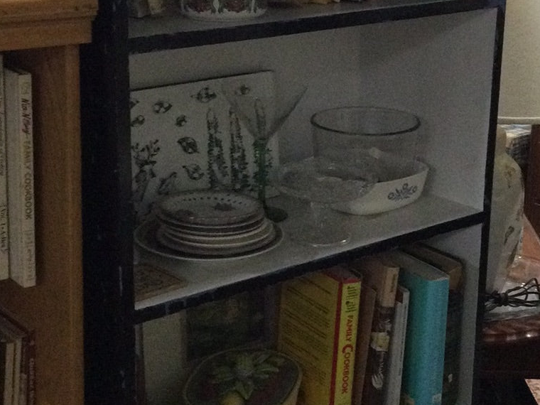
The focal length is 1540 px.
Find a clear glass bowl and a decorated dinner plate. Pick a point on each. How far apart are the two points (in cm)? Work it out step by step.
Clear glass bowl: pixel (364, 131), depth ≈ 250.1 cm
Decorated dinner plate: pixel (181, 253), depth ≈ 214.6 cm
Offset in the image plane ≈ 31.0 cm
Depth offset = 250.1 - 214.6 = 35.5 cm
Total distance = sqrt(offset in the image plane^2 + depth offset^2) = sqrt(31.0^2 + 35.5^2) = 47.1 cm
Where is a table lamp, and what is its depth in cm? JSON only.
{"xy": [532, 99], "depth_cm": 247.6}
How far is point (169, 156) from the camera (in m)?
2.33
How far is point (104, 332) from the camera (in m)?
2.01
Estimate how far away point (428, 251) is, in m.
2.47
